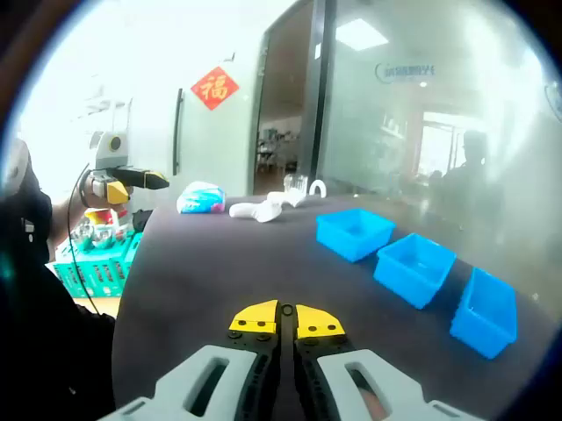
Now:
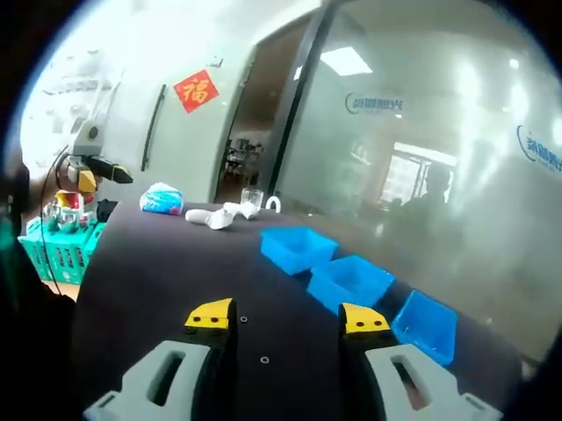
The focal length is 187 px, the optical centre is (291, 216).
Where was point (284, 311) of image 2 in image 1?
[352, 304]
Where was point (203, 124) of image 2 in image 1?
[229, 119]
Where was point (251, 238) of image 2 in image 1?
[303, 226]
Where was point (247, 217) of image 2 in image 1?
[294, 205]
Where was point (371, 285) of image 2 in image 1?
[435, 265]
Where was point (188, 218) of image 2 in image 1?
[233, 214]
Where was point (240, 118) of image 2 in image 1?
[264, 109]
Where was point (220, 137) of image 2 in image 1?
[249, 129]
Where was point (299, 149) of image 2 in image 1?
[335, 129]
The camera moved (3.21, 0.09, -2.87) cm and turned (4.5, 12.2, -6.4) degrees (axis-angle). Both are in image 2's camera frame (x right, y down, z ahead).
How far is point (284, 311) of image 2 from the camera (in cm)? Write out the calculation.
Same point in image 1: (352, 304)
Lens distortion: too large to triangulate
Depth ~ 26.0 cm
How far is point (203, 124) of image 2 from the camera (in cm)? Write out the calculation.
Same point in image 1: (229, 119)
Lens distortion: too large to triangulate
Depth ~ 137.6 cm
